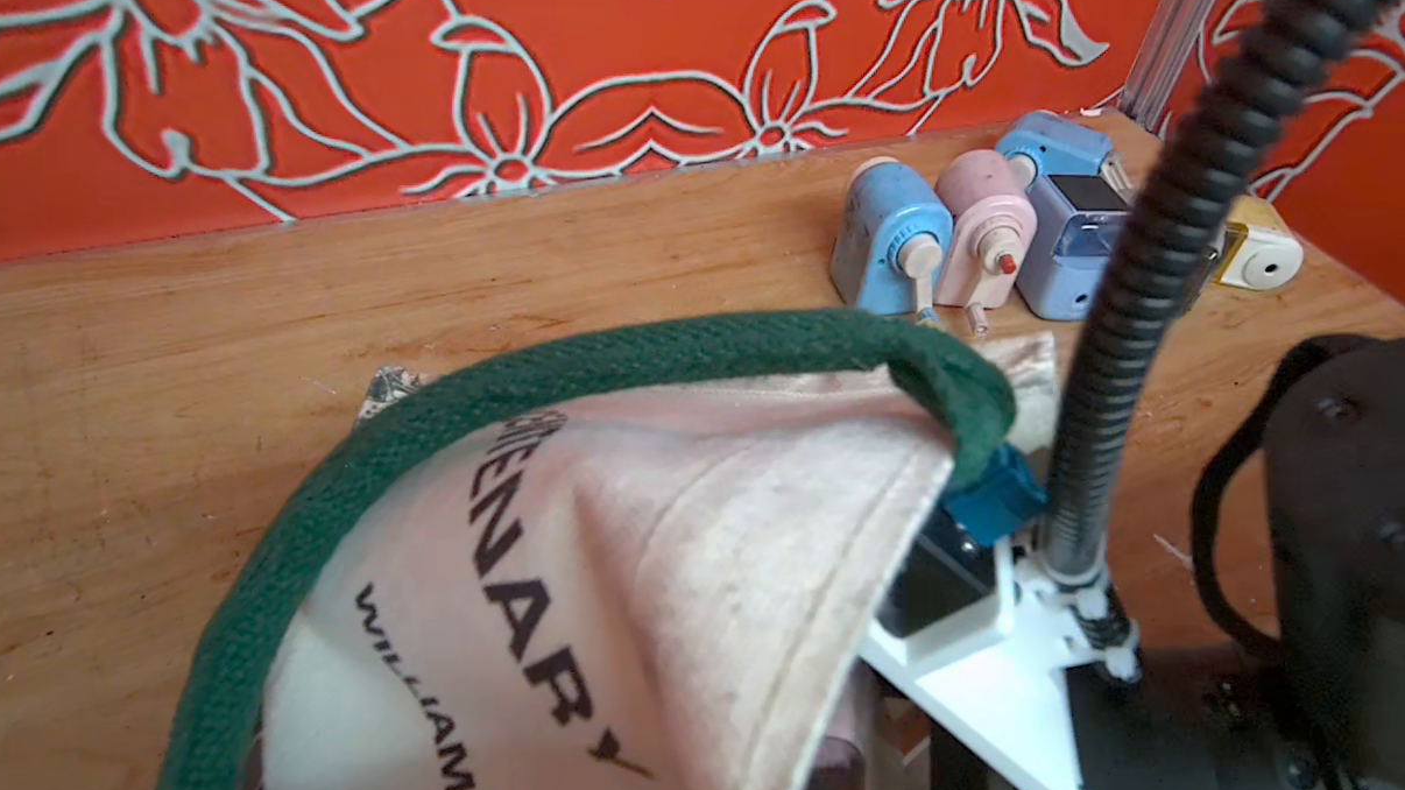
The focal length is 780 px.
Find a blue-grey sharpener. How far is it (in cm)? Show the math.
Pixel: (898, 226)
Endpoints: (843, 226), (947, 251)
Size in pixels = √((947 − 843)² + (251 − 226)²) = 107 px
True size ≈ 6.8 cm
Depth = focal length × true size ÷ size in pixels = 780 × 6.8 ÷ 107 = 49.6 cm
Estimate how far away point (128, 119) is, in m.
0.48
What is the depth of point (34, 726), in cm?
29.8
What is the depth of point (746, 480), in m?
0.11
